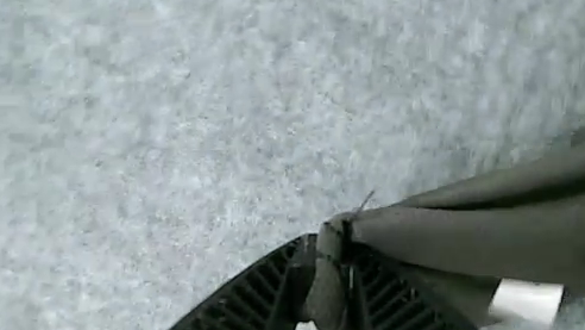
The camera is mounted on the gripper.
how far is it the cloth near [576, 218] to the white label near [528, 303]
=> around 27 millimetres
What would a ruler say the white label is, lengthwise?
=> around 18 millimetres
